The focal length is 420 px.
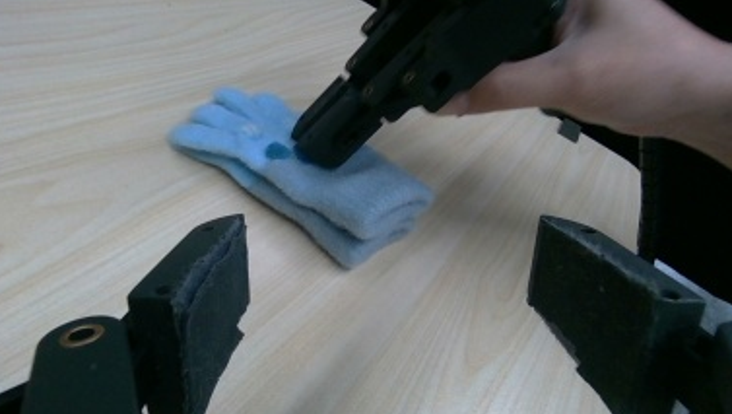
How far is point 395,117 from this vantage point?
0.185 meters

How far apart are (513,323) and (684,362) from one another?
15.1cm

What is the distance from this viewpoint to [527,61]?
182 millimetres

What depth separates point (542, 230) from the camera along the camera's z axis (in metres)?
0.096

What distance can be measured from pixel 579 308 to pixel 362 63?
152 mm

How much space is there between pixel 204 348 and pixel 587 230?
0.263 ft

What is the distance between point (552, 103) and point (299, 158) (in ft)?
0.384

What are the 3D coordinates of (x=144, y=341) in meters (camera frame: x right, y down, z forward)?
(-0.036, 0.022, 0.066)

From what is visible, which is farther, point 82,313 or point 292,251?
point 292,251

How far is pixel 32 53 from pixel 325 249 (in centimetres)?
20.2

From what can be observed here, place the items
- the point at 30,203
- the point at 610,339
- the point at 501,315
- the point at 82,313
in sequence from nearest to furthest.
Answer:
the point at 610,339 < the point at 82,313 < the point at 30,203 < the point at 501,315

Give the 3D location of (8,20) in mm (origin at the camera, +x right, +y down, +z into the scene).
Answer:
(-214, -111, 246)

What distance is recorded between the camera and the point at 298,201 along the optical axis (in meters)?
0.197

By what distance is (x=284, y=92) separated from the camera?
0.298 meters

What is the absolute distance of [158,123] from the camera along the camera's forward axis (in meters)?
0.228

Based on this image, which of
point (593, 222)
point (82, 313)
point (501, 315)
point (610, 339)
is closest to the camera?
point (610, 339)

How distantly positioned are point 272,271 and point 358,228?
0.042 meters

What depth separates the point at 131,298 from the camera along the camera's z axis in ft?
0.212

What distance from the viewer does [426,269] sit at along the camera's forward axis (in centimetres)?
22.1

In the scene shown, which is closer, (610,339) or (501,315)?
(610,339)

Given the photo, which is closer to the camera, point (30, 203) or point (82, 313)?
point (82, 313)

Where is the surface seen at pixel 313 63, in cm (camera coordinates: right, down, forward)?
(-4.3, -11.7, 34.6)

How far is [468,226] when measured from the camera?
0.857 feet
